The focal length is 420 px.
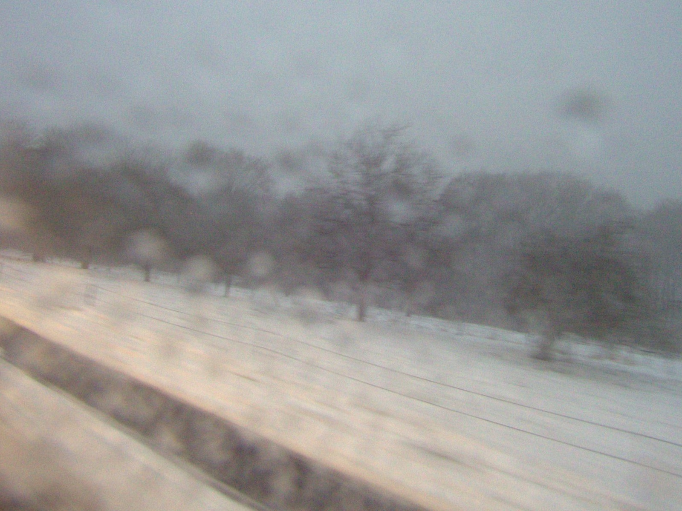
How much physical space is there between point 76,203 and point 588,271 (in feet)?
94.0

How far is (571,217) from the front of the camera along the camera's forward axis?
51.1ft

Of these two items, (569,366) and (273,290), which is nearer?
(569,366)

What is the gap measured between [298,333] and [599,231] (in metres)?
10.9

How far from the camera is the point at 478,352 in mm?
14320

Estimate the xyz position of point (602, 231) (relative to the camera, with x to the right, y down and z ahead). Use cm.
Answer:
(890, -79, 1398)

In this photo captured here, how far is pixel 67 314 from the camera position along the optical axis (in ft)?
21.4

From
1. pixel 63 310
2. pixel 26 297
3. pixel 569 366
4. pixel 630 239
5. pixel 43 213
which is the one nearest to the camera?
pixel 63 310

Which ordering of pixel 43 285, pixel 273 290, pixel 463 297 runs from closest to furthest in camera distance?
pixel 43 285 → pixel 463 297 → pixel 273 290

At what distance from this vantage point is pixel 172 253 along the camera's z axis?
81.9 ft

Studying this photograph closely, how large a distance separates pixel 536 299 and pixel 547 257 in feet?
5.70

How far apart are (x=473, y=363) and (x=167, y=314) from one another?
743 centimetres

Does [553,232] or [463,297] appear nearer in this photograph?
[553,232]

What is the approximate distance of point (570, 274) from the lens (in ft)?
43.8

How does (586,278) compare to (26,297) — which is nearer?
(26,297)

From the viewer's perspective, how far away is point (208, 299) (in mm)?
19743

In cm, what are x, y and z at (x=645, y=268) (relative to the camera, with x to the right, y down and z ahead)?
(1078, 46, 1445)

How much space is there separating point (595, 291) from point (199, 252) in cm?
1698

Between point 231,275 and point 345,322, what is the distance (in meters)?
7.70

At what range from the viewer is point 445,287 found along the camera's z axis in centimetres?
1802

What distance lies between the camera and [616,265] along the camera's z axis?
13.8 metres

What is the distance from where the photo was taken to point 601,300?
1438 centimetres

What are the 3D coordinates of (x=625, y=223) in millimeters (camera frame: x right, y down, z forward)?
(9307, -1011, 13435)
